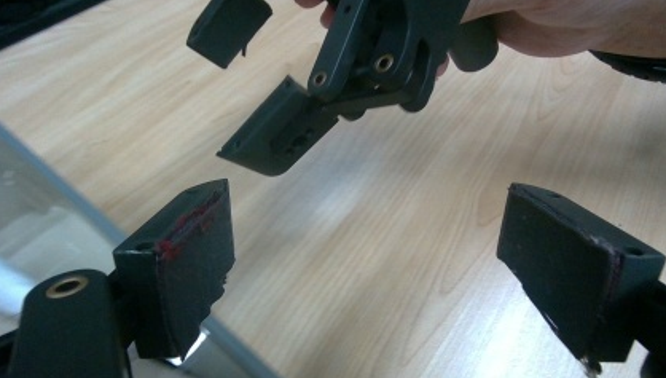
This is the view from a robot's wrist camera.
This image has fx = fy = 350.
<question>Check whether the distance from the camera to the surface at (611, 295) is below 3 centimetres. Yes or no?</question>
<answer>no</answer>
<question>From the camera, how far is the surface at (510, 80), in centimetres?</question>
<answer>32.6 centimetres</answer>
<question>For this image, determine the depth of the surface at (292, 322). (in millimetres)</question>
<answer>205 millimetres</answer>
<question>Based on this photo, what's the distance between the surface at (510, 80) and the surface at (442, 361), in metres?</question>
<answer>0.263 metres</answer>
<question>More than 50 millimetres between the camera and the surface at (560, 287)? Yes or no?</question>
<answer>yes</answer>
